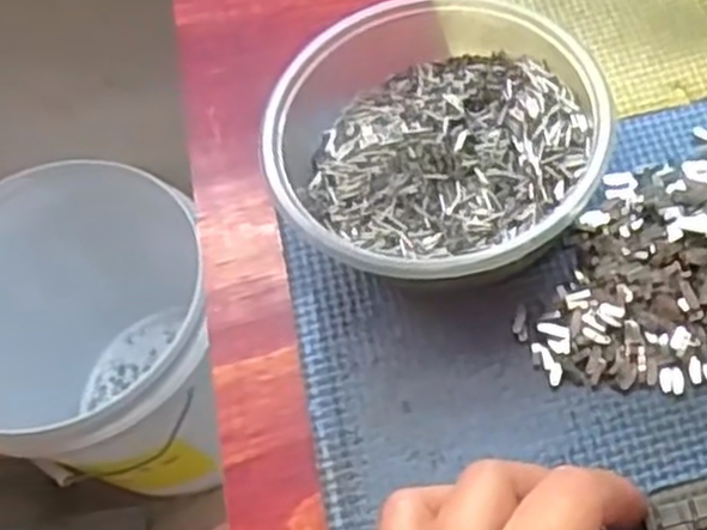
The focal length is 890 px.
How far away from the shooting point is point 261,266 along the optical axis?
35.9cm

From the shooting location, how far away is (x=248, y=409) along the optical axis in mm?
329

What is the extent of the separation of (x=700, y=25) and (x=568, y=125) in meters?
0.105

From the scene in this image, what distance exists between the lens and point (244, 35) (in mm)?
430

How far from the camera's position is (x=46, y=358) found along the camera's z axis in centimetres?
104.6

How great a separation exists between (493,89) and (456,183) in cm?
4.4

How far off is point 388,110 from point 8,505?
0.843 meters

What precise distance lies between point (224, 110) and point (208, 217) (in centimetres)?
5.4

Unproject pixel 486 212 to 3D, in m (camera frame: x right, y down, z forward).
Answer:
(0.046, -0.018, 0.305)

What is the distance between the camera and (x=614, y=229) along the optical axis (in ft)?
1.021

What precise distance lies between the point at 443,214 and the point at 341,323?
56 mm

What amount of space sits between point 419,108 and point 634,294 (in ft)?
0.343

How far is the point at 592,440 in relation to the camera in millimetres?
280

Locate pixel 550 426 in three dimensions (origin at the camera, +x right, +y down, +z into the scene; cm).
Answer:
(6.5, 5.3, 28.7)

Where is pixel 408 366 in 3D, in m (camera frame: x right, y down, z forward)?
(0.020, 0.035, 0.312)

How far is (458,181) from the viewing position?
0.313 metres

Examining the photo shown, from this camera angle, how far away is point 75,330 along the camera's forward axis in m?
1.083

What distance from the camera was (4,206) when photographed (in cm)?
102.2
